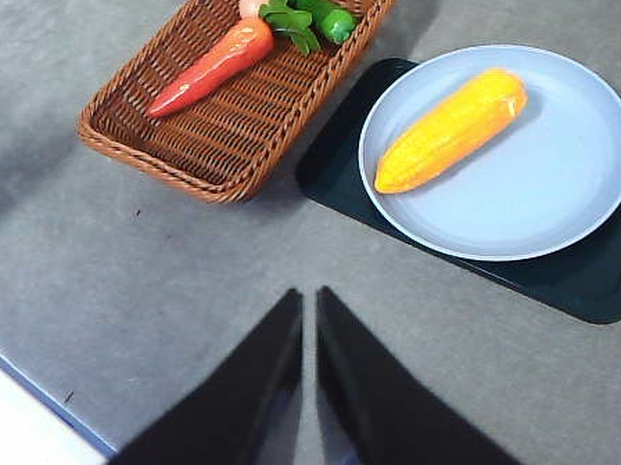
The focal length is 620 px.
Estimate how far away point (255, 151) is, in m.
0.539
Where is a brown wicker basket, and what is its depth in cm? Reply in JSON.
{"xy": [200, 150], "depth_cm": 55.6}
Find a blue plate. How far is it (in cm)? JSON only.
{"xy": [557, 179], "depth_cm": 45.8}
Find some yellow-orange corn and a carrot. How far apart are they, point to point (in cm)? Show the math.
Yellow-orange corn: pixel (452, 128), depth ≈ 46.1 cm
Carrot: pixel (211, 67), depth ≈ 57.0 cm
Offset across the image ≈ 20.4 cm
Depth offset = 57.0 − 46.1 = 10.9 cm
Straight-line distance = √(offset across the image² + depth offset²) = √(20.4² + 10.9²) = 23.1 cm
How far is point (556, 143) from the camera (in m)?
0.476
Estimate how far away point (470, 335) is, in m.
0.415
